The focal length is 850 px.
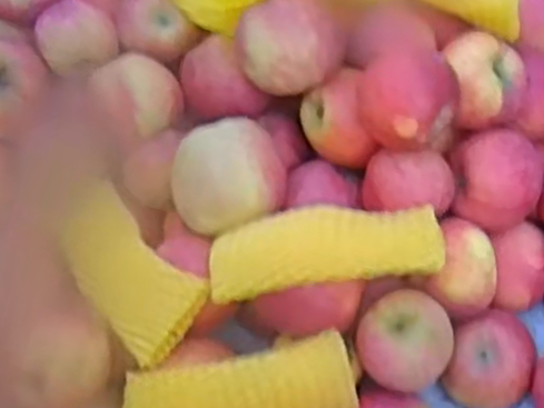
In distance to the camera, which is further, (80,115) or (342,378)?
(80,115)

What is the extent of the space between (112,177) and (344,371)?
231 mm

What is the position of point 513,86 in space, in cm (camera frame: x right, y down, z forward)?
(17.5, -8.6, 60.4)

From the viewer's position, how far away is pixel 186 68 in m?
0.67

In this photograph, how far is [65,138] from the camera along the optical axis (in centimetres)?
67.3

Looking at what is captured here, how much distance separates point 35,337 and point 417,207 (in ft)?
0.88

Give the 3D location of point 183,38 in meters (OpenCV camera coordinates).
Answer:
(-0.064, -0.125, 0.667)

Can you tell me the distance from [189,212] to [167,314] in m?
0.07

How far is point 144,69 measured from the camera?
643mm

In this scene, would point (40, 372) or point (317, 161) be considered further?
point (317, 161)

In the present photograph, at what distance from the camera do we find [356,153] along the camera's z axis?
61.6 cm

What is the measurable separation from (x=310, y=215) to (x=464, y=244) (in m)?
0.11

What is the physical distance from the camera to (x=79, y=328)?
0.60m

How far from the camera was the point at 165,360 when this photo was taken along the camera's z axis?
591 millimetres

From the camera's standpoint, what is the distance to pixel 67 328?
59.5 cm

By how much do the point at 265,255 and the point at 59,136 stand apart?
20.5 cm

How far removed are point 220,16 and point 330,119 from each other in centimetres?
11.1

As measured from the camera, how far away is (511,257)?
0.63m

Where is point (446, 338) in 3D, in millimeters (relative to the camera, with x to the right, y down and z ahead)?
(120, 93, 579)

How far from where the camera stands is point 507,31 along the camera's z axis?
620mm
